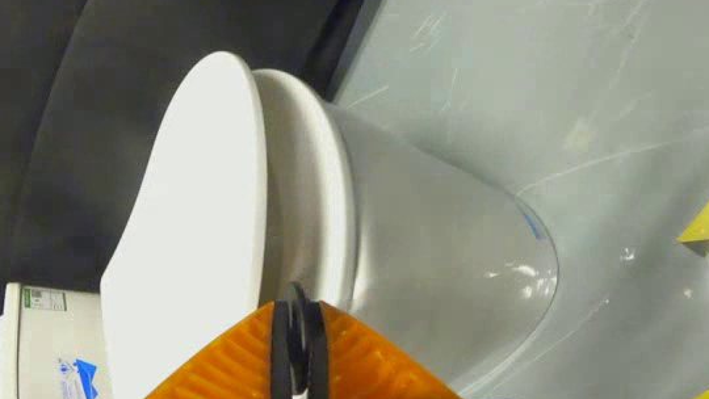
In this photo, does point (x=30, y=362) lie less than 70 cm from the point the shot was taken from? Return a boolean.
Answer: True
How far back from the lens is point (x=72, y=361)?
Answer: 43 cm.
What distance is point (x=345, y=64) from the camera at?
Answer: 105 cm.
